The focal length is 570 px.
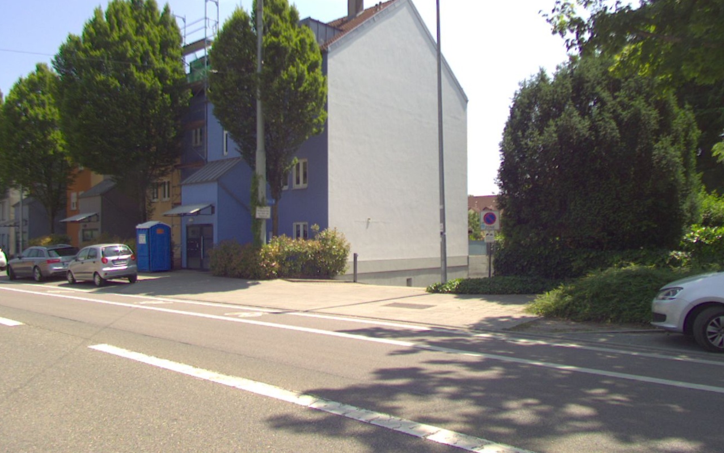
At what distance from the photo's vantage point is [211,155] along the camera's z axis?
2724cm

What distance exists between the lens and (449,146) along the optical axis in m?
31.3

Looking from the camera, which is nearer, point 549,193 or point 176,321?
point 176,321

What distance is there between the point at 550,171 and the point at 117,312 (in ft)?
38.5

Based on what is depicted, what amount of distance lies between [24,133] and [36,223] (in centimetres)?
820

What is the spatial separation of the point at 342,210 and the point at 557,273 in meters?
10.8

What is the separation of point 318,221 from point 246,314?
1191cm

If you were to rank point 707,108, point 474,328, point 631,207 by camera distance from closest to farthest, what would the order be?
point 474,328, point 631,207, point 707,108

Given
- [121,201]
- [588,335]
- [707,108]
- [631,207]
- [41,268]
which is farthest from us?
[121,201]

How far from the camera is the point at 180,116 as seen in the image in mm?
28871

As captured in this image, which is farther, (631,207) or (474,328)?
(631,207)

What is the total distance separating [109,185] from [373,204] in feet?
56.6

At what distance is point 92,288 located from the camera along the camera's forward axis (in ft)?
67.1

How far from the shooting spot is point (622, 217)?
14517 millimetres

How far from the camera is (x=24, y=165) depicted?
33646mm

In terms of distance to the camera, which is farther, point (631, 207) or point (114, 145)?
point (114, 145)

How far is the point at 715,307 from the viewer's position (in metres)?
8.12

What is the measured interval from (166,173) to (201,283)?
13.2 m

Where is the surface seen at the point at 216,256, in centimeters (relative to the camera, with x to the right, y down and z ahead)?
(-571, 115, 2203)

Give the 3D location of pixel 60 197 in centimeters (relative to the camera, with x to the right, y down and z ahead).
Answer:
(-1958, -182, 3606)

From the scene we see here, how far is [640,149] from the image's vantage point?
1463 centimetres

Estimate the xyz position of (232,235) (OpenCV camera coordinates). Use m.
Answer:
(-5.79, 0.42, 25.10)

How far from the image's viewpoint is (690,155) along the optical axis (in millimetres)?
15894
